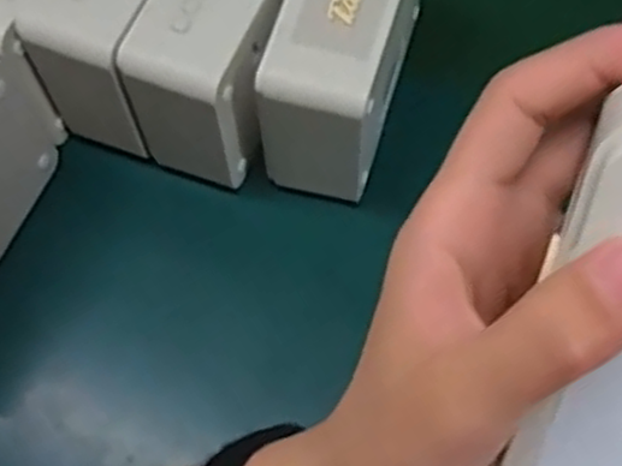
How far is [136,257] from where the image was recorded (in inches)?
19.16

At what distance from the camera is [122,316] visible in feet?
1.579

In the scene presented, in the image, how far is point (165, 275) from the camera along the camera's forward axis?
48.7 centimetres

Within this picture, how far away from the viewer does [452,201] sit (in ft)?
0.679

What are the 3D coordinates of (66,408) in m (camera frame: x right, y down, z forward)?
(-0.136, 0.098, 0.467)

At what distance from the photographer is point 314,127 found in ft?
1.572

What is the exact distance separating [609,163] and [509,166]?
0.044 m

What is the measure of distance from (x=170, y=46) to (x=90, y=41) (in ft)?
0.131

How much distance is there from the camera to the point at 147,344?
481 millimetres

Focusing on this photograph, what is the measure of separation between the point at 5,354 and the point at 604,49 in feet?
1.225

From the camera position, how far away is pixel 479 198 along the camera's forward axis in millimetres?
207

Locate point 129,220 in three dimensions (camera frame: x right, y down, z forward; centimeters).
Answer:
(-10.4, -0.7, 48.8)

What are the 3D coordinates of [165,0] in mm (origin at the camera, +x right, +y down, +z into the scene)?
(-70, -111, 420)

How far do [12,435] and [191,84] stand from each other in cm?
21.6

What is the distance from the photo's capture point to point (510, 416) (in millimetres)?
181

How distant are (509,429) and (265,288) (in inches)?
12.26

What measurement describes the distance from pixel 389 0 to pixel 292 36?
0.051 meters

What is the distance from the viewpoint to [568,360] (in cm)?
16.8
